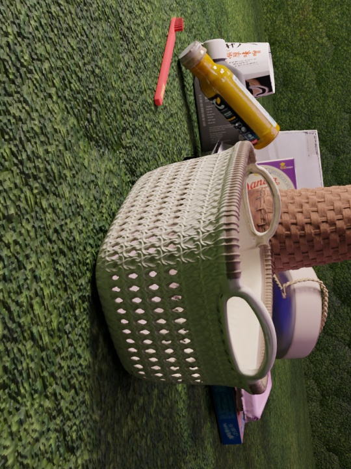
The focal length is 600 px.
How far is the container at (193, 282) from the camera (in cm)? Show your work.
Edges: (239, 142), (238, 388)
Actual size ≈ 23.1 cm
Size in the image = √((239 − 238)² + (388 − 142)²) = 246 px
Distance from the camera = focal length × actual size ÷ size in the image = 600 × 23.1 ÷ 246 = 56.3 cm
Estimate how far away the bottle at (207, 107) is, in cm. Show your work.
Edges: (214, 39), (227, 141)
Actual size ≈ 16.8 cm
Size in the image = √((227 − 214)² + (141 − 39)²) = 103 px
Distance from the camera = focal length × actual size ÷ size in the image = 600 × 16.8 ÷ 103 = 97.9 cm
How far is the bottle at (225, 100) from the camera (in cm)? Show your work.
Edges: (193, 41), (265, 147)
Actual size ≈ 19.4 cm
Size in the image = √((265 − 193)² + (147 − 41)²) = 128 px
Distance from the camera = focal length × actual size ÷ size in the image = 600 × 19.4 ÷ 128 = 90.9 cm
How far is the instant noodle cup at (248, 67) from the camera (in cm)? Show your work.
Edges: (204, 46), (269, 46)
Actual size ≈ 11.5 cm
Size in the image = 269 − 204 = 65 px
Distance from the camera = focal length × actual size ÷ size in the image = 600 × 11.5 ÷ 65 = 106.2 cm
